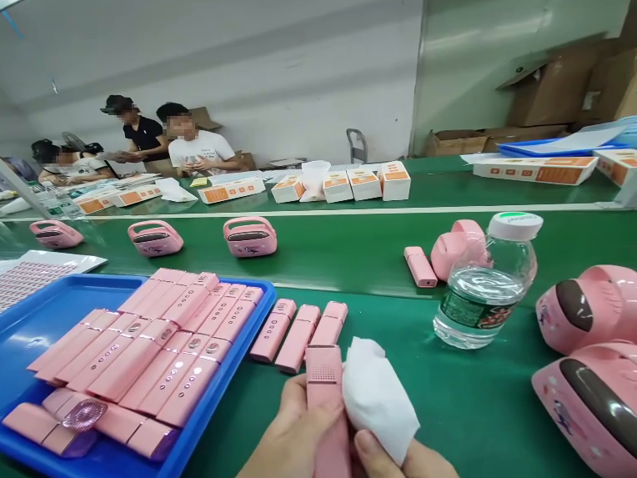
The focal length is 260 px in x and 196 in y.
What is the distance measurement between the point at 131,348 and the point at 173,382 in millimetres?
80

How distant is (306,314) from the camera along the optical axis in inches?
15.00

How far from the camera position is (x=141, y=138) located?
2040 millimetres

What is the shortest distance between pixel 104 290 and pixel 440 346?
2.254 ft

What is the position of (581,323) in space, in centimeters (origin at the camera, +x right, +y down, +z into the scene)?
(27.1, 11.8, 30.4)

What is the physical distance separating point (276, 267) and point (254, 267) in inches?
2.02

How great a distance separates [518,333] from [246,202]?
0.984 m

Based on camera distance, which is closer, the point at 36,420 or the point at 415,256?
the point at 36,420

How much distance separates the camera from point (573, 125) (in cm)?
231.1

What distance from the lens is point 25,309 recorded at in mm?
459

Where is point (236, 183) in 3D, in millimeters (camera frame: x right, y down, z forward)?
(-344, -300, 1057)

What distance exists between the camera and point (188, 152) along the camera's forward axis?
5.580 ft

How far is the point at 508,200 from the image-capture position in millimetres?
1030

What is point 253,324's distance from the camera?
1.162ft

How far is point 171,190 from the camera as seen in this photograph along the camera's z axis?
1.147 metres

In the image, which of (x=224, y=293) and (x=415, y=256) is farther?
(x=415, y=256)

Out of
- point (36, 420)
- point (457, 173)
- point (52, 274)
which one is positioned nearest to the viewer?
point (36, 420)

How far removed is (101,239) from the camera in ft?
3.772

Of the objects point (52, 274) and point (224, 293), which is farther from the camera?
point (52, 274)

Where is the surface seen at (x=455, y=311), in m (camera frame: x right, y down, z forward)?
(0.150, 0.109, 0.309)

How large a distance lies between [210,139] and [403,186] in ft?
4.897

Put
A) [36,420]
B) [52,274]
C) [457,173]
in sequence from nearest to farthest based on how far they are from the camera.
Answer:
[36,420] → [52,274] → [457,173]

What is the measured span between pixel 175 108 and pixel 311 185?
125.7 centimetres
